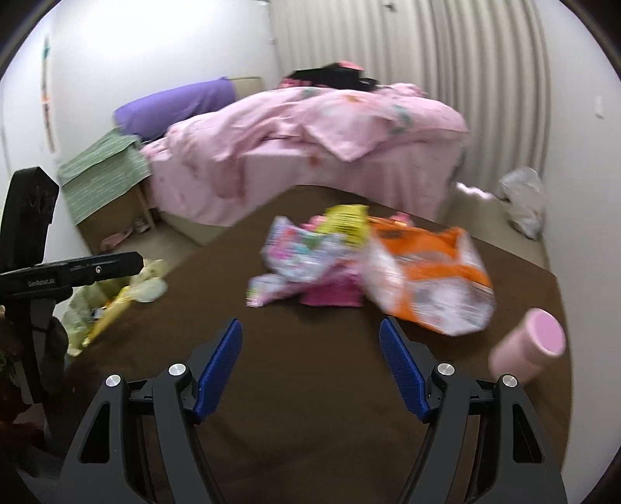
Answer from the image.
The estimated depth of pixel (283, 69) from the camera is 213.6 centimetres.
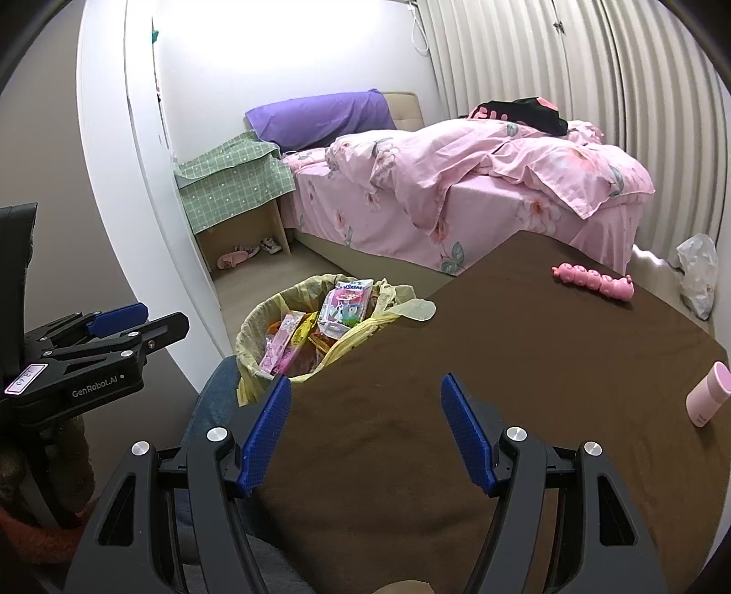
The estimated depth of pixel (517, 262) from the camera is 39.3 centimetres.
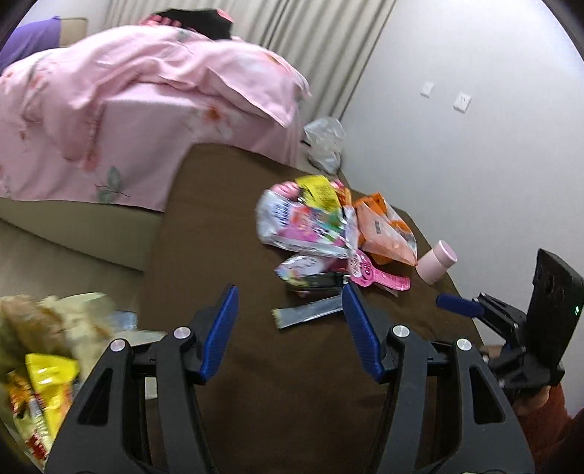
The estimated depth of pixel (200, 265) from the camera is 18.4 centimetres.
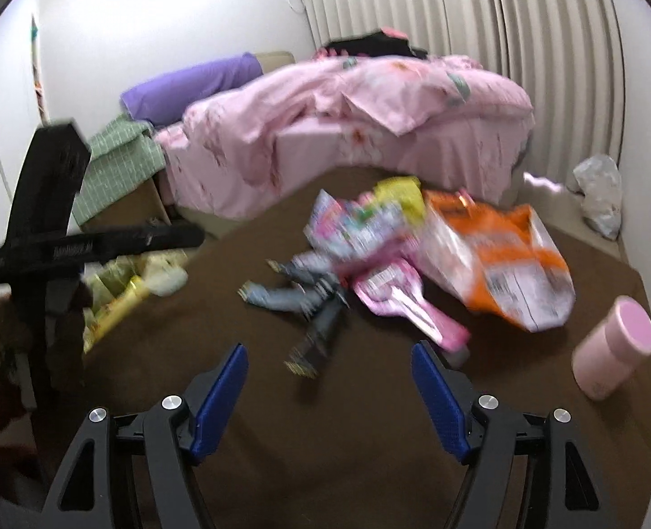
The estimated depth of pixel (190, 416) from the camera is 6.7 centimetres.
